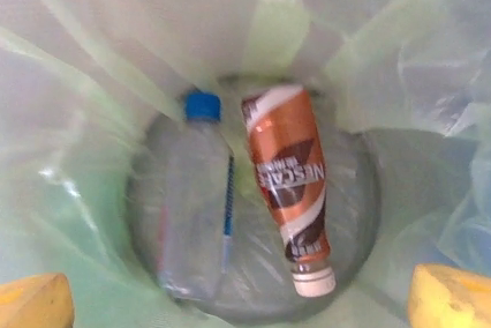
Operator: If you flipped this picture across its vertical axis, on which side of the blue cap located at (203, 106) would the brown coffee bottle located at (288, 184) be: left or right?
A: right B: left
Robot: B
Operator: Consider two claims. First: the brown coffee bottle located at (288, 184) is farther from the lens than the pale green liner located at (91, 9). Second: the pale green liner located at (91, 9) is farther from the lens than the brown coffee bottle located at (288, 184). Which one is wrong, the first claim or the second claim?
A: the second claim B: the first claim
Robot: A
Operator: If a pan meant to centre the pale green liner located at (91, 9) went the wrong way, which edge of the view would the pale green liner located at (91, 9) drift toward, right or left?
A: right B: left
Robot: B
Operator: Pick false or true: the pale green liner located at (91, 9) is to the left of the brown coffee bottle located at (288, 184).
A: false B: true
Robot: B
Operator: Using screen coordinates where y increases downward, is the dy needed to move a cursor from the blue cap located at (203, 106) to the brown coffee bottle located at (288, 184) positive or negative?
A: negative B: positive
Robot: B
Operator: Does reaching the pale green liner located at (91, 9) with the camera take a longer move than reaching the brown coffee bottle located at (288, 184)?
A: no B: yes
Robot: A
